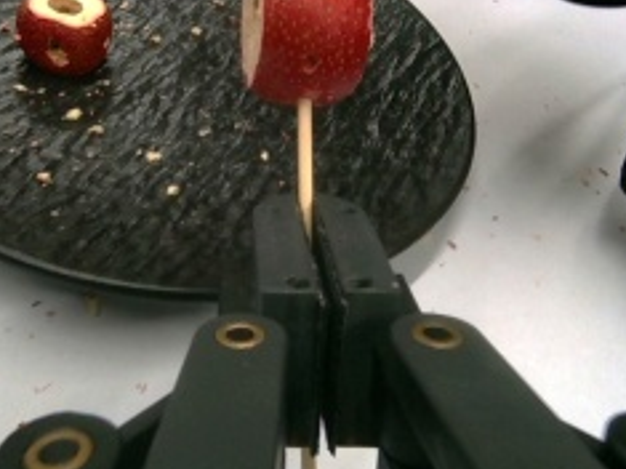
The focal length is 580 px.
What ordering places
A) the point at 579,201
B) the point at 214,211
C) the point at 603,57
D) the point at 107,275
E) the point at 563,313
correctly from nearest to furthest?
the point at 107,275 < the point at 214,211 < the point at 563,313 < the point at 579,201 < the point at 603,57

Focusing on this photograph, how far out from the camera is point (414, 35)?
0.768 ft

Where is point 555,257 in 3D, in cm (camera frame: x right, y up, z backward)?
(8.1, -0.7, -20.8)

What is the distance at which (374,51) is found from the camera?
9.03 inches

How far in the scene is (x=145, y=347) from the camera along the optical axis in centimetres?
14.5

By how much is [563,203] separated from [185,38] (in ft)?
0.509

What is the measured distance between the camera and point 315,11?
79 millimetres

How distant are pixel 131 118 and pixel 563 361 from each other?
5.92 inches

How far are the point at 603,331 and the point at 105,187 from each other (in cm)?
15.8

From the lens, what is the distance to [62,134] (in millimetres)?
165

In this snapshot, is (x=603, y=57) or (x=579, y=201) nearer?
(x=579, y=201)

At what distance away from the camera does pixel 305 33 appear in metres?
0.080

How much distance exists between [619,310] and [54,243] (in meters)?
0.175

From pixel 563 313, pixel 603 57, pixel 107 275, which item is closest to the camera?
pixel 107 275

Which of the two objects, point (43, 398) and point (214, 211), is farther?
point (214, 211)

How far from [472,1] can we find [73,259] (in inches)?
10.49

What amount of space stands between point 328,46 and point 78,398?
0.331 feet

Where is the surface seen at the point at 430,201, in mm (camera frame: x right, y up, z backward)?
(34, 10, -175)

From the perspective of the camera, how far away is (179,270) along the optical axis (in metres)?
0.137

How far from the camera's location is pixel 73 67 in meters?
0.179

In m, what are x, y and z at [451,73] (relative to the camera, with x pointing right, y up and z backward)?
(0.051, 0.061, -0.222)

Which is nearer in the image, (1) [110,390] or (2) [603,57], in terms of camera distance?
(1) [110,390]

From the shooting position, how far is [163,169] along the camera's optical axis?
168 millimetres
